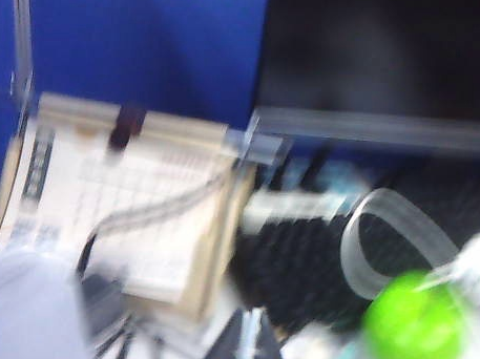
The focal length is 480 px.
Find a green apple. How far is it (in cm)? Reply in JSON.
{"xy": [414, 328], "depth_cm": 36.3}
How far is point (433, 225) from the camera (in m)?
0.529
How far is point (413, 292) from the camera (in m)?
0.388
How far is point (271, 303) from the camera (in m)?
0.398
